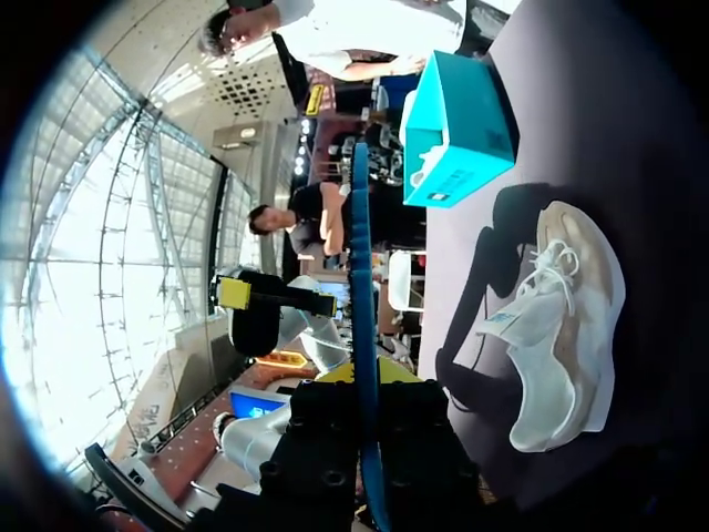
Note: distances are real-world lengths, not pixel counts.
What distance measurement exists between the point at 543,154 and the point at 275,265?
290.73 inches

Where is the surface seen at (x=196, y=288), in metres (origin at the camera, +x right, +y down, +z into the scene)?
(-4.452, 0.416, 4.785)

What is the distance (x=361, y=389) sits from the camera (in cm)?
7.5

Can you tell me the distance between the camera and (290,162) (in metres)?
5.497

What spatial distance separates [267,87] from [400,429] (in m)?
6.670

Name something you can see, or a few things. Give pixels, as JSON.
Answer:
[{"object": "insole", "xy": [361, 278]}]

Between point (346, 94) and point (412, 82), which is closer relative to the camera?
point (412, 82)

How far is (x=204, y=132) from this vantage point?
4368 millimetres

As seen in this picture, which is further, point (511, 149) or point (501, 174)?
point (501, 174)

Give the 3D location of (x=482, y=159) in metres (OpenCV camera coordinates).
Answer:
(0.201, -0.203, 0.346)

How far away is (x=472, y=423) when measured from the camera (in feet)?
1.391

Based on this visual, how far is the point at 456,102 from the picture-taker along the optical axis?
32.5 cm

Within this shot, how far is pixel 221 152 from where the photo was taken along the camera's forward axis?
5021 mm

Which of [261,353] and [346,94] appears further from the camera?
[346,94]

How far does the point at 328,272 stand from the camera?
23.680 ft

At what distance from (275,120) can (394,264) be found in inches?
225.03

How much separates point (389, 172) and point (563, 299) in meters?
5.160

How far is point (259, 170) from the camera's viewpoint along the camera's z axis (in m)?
5.484
